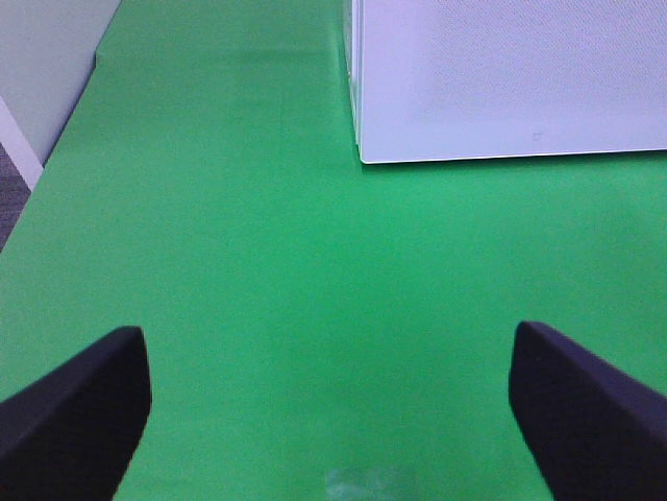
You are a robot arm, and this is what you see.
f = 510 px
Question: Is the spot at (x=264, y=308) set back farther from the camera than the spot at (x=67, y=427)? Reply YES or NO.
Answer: YES

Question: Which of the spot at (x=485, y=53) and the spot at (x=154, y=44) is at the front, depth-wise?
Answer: spot at (x=485, y=53)

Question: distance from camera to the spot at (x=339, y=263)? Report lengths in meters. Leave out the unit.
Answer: 0.476

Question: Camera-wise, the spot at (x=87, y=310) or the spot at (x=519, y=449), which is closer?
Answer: spot at (x=519, y=449)

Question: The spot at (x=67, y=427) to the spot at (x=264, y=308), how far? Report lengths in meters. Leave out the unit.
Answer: 0.364

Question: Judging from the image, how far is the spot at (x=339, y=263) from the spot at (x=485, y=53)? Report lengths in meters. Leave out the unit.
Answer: 0.230

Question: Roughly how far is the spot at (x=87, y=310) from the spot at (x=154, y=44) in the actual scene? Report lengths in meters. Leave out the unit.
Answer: 0.451

